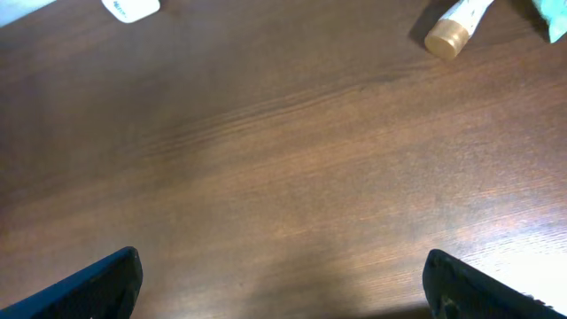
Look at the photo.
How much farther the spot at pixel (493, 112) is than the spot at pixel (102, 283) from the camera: 30.4 cm.
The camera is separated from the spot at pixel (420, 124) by 39.9 cm.
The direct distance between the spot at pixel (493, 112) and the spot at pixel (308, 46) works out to 27.8 cm.
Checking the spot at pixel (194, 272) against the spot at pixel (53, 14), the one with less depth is the spot at pixel (194, 272).
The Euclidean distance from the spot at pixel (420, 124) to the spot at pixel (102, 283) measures 41.2 cm.
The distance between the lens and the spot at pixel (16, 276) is 52.6 cm.
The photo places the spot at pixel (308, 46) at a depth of 46.0 cm.
